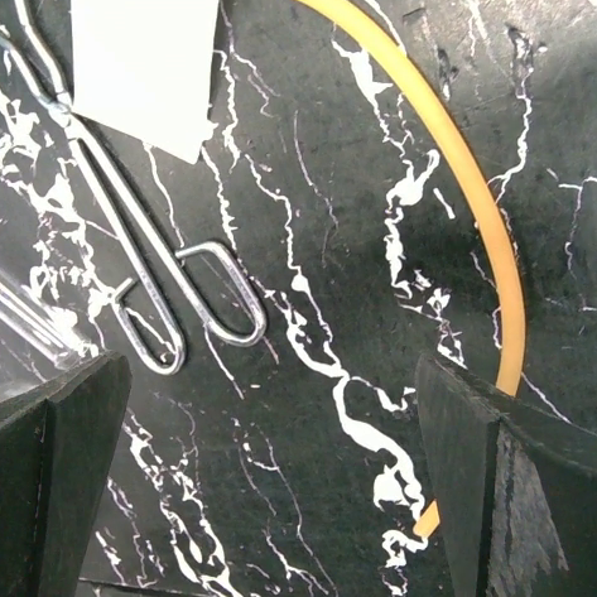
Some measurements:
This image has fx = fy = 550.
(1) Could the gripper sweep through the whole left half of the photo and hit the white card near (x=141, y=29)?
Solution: yes
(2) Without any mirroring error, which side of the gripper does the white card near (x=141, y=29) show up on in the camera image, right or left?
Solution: left
